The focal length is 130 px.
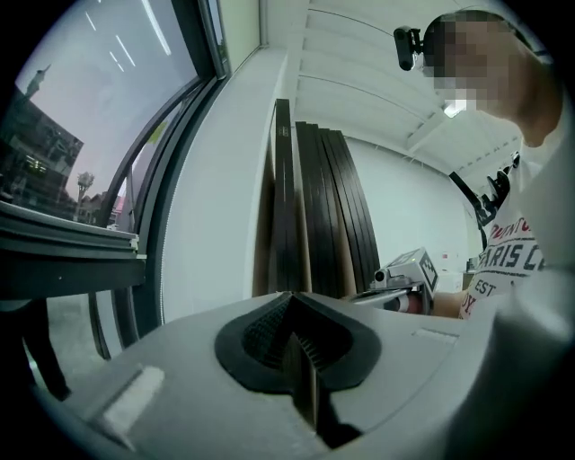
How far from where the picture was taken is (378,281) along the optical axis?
195mm

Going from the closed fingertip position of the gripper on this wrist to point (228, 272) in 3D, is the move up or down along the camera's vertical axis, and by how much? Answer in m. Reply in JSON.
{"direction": "down", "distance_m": 0.057}

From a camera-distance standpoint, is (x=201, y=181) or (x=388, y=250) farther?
(x=388, y=250)

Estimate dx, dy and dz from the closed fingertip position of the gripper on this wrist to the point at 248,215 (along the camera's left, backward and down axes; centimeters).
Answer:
(11.1, -22.4, -8.5)

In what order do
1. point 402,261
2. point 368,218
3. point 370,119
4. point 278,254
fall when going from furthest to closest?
point 370,119 > point 368,218 > point 278,254 > point 402,261

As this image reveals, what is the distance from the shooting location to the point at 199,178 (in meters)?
0.342

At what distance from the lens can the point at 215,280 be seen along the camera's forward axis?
0.980 ft

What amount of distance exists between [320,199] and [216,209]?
0.380 m

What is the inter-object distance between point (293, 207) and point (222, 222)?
202 mm

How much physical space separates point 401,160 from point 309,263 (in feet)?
8.191

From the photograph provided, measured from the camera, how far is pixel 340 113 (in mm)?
1431

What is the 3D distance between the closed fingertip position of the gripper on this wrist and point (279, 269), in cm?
26.3

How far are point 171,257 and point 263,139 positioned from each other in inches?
17.44

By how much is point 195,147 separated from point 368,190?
183.1 centimetres

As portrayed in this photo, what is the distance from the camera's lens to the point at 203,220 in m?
0.322

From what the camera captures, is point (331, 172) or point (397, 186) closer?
point (331, 172)

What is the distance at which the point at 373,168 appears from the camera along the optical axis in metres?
1.651

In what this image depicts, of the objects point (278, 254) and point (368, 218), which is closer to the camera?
point (278, 254)

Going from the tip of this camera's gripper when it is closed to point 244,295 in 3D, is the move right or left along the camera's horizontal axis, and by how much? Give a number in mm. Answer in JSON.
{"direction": "left", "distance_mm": 117}

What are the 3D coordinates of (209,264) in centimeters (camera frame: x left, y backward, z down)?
(19.8, -30.5, 9.3)

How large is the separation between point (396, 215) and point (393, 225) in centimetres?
15.8

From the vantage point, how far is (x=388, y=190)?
1.602 m

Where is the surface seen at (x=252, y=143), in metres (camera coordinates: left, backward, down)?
(0.112, -0.372, -0.260)

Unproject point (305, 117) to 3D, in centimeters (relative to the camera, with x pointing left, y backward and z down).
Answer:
(-22.6, -153.1, -149.2)

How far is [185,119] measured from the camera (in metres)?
0.314

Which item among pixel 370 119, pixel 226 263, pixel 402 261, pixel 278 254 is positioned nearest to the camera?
pixel 402 261

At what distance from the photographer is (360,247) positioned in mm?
506
